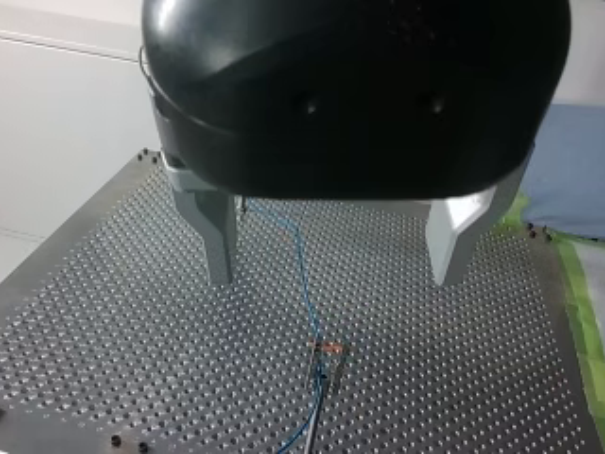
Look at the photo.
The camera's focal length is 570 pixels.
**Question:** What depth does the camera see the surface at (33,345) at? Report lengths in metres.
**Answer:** 0.69

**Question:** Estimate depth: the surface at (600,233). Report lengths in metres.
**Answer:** 1.12

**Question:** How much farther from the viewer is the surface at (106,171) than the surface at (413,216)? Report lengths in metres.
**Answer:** 0.69

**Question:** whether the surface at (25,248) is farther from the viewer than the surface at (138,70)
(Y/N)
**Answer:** Y.

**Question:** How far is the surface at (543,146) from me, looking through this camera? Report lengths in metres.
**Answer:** 1.34

